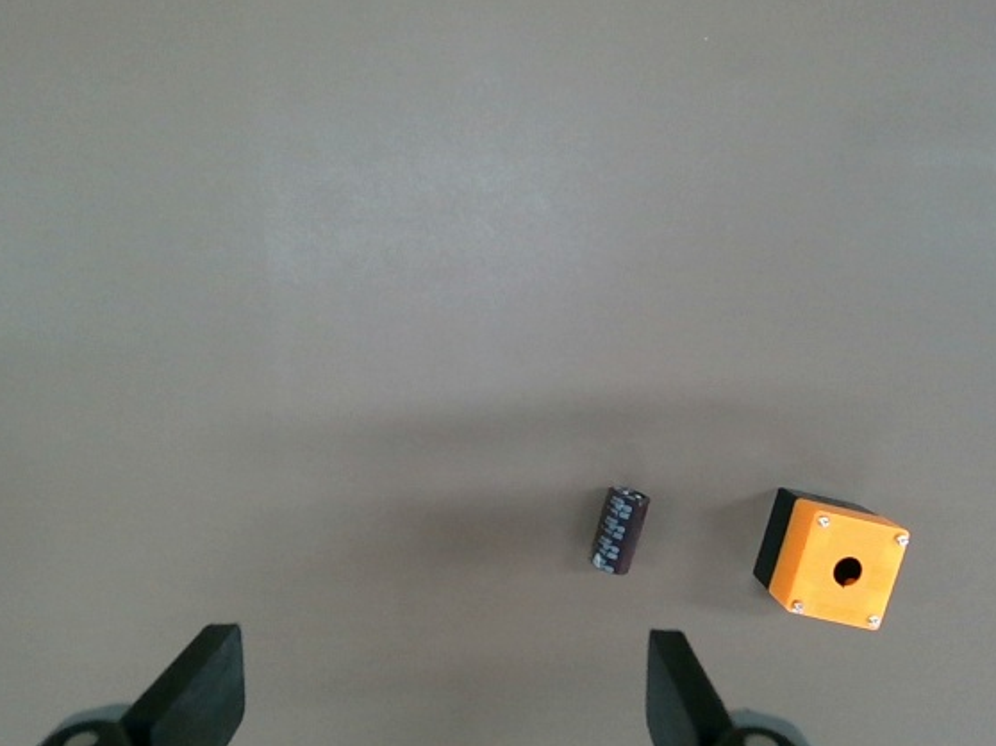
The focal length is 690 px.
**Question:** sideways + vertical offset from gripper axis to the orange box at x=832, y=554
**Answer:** 24.9 cm right / 8.8 cm down.

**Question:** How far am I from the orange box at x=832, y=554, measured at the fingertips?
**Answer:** 40.5 cm.

